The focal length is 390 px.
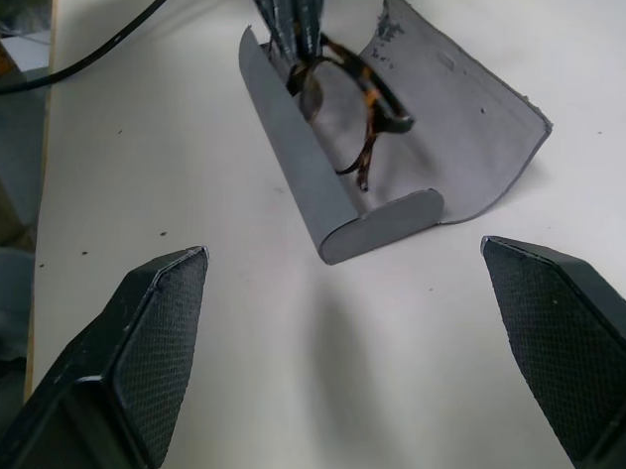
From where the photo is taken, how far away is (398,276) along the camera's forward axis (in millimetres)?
167

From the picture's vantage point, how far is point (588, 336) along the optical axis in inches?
2.55

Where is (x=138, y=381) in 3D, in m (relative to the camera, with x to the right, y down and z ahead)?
(-0.028, 0.024, 0.062)

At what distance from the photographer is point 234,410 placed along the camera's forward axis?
0.448 feet

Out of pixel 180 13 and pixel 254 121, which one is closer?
pixel 254 121

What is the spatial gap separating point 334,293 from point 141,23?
275mm

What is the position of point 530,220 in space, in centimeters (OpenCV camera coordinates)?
(9.9, -0.6, 17.8)

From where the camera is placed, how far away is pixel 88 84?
26.0 cm

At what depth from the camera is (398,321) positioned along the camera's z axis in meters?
0.154

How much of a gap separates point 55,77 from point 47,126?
4.7 cm

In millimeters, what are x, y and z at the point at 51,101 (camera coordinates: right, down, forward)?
(-173, -88, 253)

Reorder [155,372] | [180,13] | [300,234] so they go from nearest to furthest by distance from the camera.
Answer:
[155,372], [300,234], [180,13]

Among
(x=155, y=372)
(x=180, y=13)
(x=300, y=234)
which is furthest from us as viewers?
(x=180, y=13)

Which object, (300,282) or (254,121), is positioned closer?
(300,282)

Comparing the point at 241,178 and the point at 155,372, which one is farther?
the point at 241,178

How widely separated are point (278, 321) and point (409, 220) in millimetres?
70

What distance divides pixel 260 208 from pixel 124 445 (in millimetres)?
139

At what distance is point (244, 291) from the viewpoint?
16.4 cm

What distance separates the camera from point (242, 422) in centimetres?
13.4

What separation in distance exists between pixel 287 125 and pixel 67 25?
248 millimetres

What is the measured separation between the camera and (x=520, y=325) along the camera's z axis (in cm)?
8.6

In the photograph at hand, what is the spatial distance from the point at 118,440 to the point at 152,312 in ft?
0.066

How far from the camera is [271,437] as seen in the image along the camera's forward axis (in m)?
0.131
